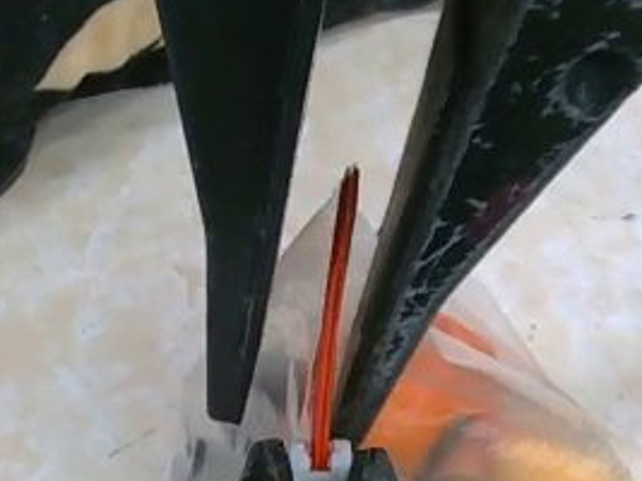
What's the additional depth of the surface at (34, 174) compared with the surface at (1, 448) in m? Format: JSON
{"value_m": 0.078}

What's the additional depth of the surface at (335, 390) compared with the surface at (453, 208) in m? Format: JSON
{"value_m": 0.027}

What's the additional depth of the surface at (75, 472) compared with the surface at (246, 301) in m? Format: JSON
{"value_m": 0.295}

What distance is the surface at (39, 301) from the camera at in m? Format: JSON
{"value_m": 0.474}

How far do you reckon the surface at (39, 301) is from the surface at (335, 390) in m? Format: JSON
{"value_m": 0.361}

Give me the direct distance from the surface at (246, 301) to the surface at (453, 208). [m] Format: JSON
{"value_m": 0.033}

